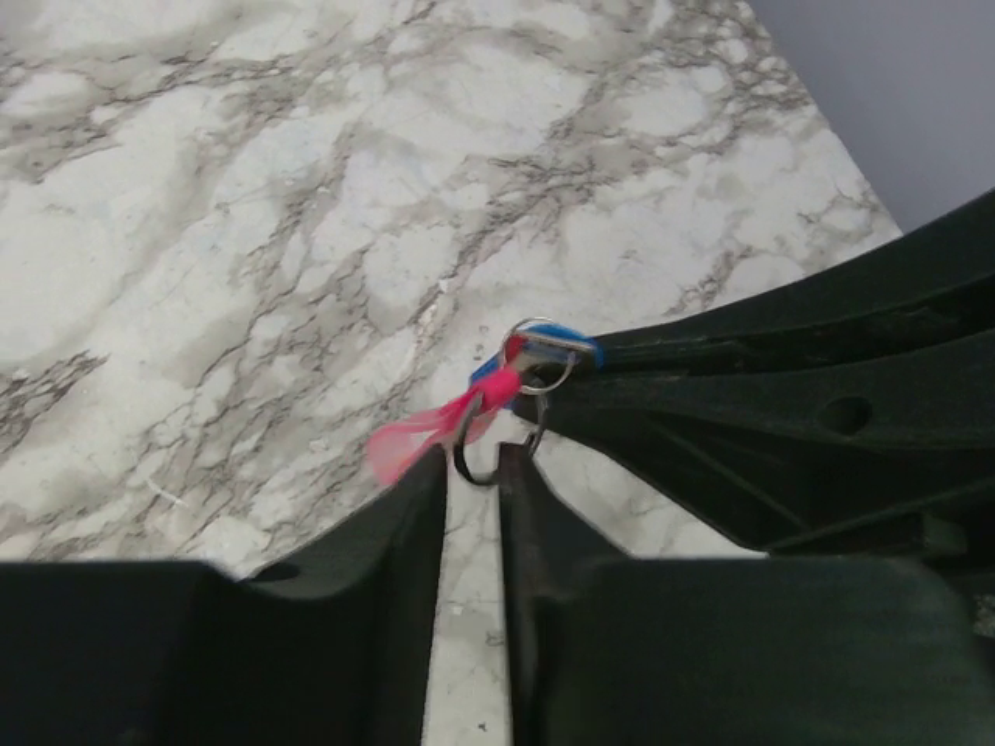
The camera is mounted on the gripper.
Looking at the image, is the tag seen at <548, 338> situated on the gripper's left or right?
right
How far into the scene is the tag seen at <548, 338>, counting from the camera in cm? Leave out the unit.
14.7
